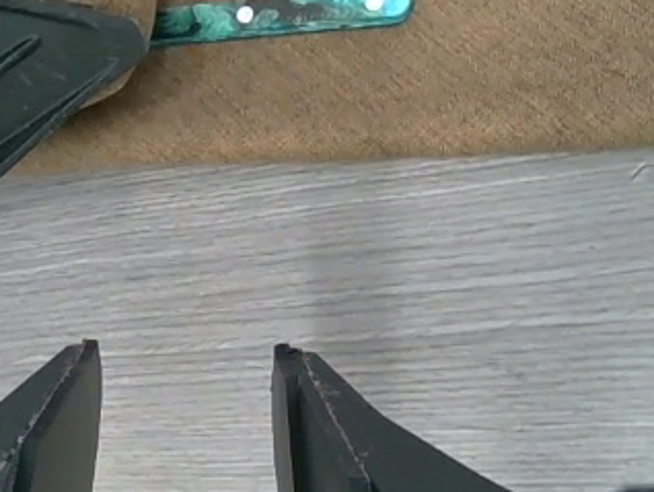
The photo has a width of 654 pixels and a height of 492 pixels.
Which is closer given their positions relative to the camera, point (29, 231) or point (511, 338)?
point (511, 338)

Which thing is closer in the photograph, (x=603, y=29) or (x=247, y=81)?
(x=603, y=29)

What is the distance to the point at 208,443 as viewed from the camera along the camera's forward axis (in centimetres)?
28.0

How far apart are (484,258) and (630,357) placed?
5.1 cm

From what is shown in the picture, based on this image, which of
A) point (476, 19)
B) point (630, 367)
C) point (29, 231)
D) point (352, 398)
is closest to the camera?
point (352, 398)

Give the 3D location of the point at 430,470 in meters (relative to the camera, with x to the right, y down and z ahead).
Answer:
(0.011, 0.025, 0.091)

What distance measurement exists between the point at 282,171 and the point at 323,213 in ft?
0.071

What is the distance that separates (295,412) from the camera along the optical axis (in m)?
0.131

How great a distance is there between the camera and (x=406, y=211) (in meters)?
0.275

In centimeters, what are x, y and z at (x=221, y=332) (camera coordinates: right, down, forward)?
(-3.8, 3.1, 28.5)

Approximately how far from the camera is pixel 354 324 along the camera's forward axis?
27.4cm

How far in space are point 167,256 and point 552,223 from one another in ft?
0.433

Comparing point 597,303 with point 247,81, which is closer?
point 597,303

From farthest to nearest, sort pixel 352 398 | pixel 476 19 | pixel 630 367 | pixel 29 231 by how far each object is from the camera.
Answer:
pixel 29 231
pixel 476 19
pixel 630 367
pixel 352 398

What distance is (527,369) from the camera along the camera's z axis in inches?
10.20

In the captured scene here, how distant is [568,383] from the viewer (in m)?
0.255

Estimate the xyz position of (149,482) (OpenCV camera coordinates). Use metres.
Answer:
(-0.064, 0.086, 0.284)

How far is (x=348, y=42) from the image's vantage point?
0.281 meters

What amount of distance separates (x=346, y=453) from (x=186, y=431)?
200 mm

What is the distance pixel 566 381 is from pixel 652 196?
6.1 centimetres

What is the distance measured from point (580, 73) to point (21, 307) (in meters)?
0.217

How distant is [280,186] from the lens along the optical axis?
28.7 centimetres

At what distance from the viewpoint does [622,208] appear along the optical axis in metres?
0.259
